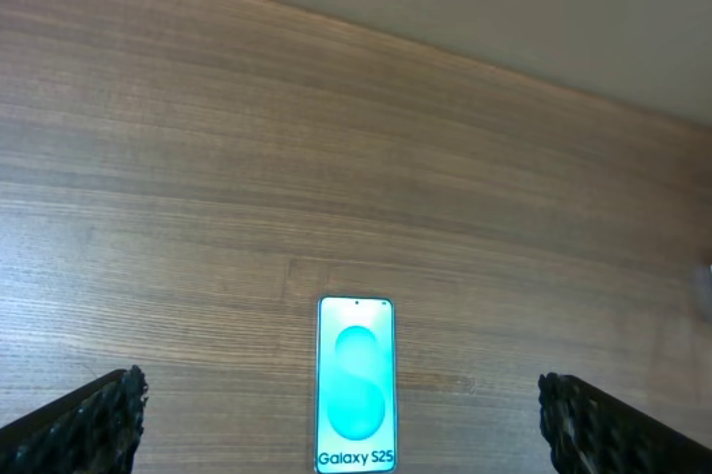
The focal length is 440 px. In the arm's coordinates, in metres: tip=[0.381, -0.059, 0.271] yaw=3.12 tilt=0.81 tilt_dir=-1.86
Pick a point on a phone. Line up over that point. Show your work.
Phone: pixel (356, 342)
Where the gripper would land: (253, 385)
Offset right in the picture ≈ 0.085 m
Offset up in the picture ≈ 0.037 m
Picture right, in the arm's axes = (cos(yaw), sin(yaw)) = (cos(3.12), sin(3.12)) = (-1.000, 0.022)
Picture up, in the arm's axes = (-sin(yaw), cos(yaw)) = (-0.022, -1.000)
Move = offset right · picture right + offset up · picture up = 0.085 · (-1.000, 0.022) + 0.037 · (-0.022, -1.000) = (-0.086, -0.035) m
Target = tip + move = (0.381, -0.059) + (-0.086, -0.035) = (0.295, -0.094) m
Length of the move = √((-0.086)² + (-0.035)²) = 0.093 m
Already lined up (within 0.02 m)? 0.093 ≥ 0.02, so no
